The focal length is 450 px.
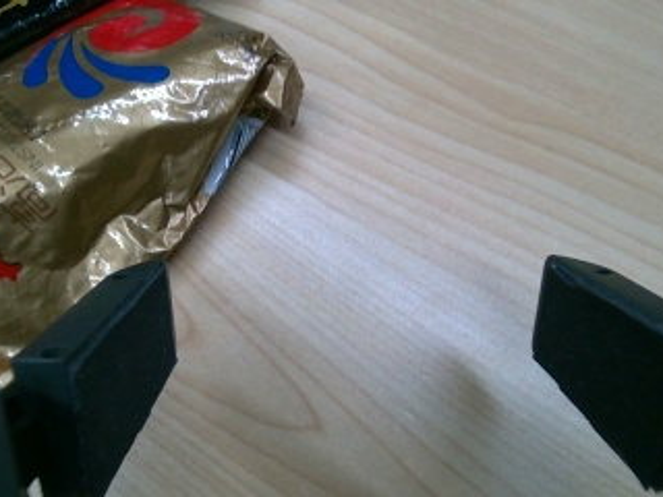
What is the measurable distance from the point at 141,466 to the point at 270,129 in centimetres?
10.6

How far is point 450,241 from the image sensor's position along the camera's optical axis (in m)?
0.14

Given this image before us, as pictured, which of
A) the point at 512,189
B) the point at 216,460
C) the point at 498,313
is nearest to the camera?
the point at 216,460

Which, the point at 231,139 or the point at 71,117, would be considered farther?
the point at 231,139

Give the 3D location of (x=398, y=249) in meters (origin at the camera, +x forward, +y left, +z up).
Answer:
(0.133, -0.020, 0.000)

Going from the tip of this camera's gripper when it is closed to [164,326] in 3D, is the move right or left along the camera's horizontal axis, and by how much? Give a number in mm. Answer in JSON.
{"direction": "left", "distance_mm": 36}

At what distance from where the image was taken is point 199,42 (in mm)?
128

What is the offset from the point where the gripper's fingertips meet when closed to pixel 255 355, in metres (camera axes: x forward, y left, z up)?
(0.004, 0.025, -0.021)

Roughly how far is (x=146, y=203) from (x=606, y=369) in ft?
0.36

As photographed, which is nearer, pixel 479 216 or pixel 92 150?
pixel 92 150

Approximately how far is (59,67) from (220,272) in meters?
0.07

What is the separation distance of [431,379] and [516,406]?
0.071 ft

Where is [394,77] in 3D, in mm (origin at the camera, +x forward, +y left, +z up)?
(166, -23, 63)

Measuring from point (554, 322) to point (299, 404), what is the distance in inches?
2.41

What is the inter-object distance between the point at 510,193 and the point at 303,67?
0.09 metres

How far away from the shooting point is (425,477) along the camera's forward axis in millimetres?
106

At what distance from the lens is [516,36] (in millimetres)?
181

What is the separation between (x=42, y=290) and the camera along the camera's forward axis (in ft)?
0.35

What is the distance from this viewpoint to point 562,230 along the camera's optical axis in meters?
0.14

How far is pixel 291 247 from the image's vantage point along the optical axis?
5.18 inches

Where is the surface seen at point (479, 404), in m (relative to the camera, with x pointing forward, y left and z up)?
(0.114, -0.037, -0.039)

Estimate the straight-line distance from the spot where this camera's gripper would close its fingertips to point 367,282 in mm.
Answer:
16

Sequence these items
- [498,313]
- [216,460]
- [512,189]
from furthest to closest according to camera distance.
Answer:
[512,189] > [498,313] > [216,460]

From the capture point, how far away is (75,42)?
12.9 cm

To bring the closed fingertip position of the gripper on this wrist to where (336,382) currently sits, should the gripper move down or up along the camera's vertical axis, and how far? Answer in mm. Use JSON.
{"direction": "down", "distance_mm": 27}

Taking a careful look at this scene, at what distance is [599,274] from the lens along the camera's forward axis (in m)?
0.08
